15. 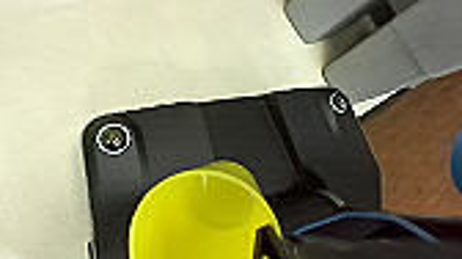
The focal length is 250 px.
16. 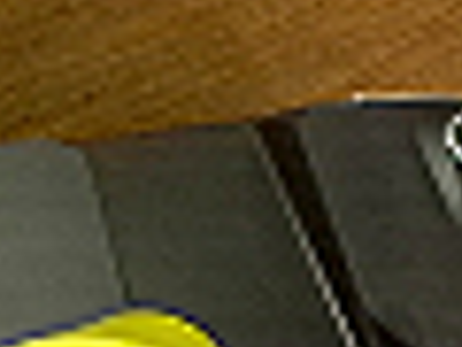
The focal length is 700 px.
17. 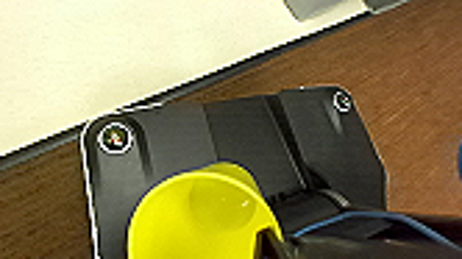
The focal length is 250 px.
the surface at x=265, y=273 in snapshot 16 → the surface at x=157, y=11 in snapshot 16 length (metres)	0.475
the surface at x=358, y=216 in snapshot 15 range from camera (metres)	0.333
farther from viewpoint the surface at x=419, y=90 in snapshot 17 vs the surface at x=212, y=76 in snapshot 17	surface at x=419, y=90 in snapshot 17
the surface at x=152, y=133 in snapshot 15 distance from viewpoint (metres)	0.472
